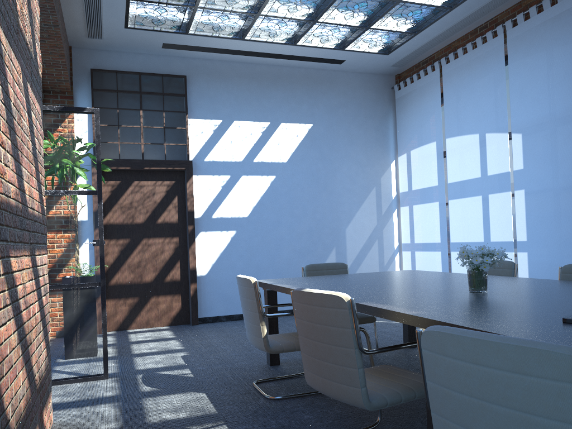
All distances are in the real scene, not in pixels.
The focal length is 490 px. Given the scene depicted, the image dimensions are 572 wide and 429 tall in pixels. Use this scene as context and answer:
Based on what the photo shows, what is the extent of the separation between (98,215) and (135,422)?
1.98 m

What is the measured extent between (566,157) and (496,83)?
147 cm

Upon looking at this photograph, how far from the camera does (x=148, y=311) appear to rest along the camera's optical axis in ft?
23.6

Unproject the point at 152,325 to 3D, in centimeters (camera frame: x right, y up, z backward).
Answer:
(-194, -133, -722)

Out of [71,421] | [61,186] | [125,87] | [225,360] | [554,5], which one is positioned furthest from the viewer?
[125,87]

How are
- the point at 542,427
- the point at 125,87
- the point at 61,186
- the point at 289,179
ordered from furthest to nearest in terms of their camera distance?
the point at 289,179, the point at 125,87, the point at 61,186, the point at 542,427

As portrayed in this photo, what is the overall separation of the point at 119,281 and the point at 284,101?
3758mm

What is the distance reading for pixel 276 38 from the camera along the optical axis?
6.92 meters

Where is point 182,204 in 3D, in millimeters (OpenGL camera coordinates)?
(-1552, 442, -7412)

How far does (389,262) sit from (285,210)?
6.82 ft

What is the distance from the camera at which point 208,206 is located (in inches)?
295

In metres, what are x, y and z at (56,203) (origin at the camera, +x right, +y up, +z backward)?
(-2.04, 0.27, -4.40)

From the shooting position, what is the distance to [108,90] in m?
6.99

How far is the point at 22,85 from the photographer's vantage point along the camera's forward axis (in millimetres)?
2627

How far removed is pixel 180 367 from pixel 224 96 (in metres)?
4.43

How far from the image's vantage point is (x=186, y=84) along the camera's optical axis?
7429 mm

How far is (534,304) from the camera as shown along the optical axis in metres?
2.49

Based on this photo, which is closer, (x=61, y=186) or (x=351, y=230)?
(x=61, y=186)

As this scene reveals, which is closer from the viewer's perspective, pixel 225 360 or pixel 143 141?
pixel 225 360

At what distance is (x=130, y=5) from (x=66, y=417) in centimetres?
461

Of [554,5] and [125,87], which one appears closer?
[554,5]

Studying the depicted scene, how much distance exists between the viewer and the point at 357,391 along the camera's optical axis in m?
2.36

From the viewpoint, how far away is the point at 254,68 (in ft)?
25.6
